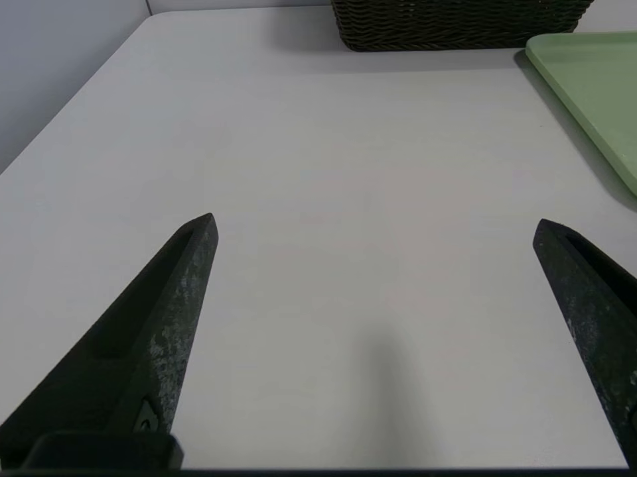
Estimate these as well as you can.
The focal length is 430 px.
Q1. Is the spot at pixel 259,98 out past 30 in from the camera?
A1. no

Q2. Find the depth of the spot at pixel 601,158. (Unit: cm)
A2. 28.5 cm

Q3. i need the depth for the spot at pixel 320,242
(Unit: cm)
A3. 24.7 cm

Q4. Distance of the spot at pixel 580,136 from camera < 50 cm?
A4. yes

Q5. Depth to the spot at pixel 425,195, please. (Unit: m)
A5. 0.269 m

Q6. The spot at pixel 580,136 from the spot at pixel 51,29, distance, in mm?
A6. 472 mm

